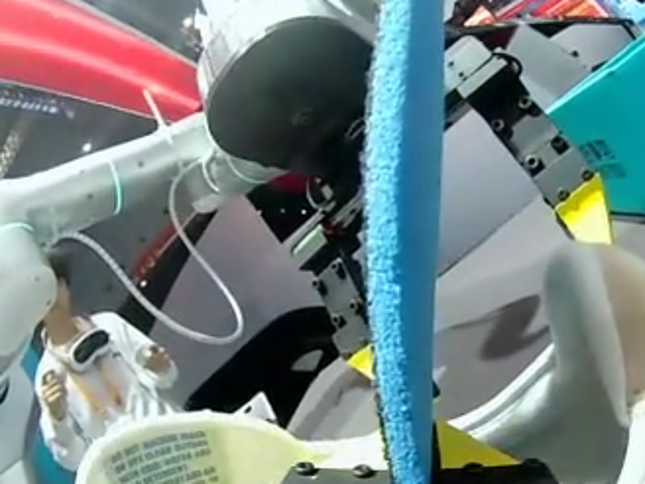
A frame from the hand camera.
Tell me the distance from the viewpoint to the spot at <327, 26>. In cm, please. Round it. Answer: 13
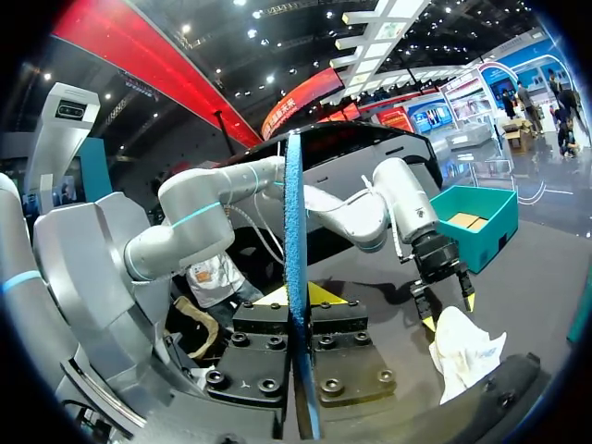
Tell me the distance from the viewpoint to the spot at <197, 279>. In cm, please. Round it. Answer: 108
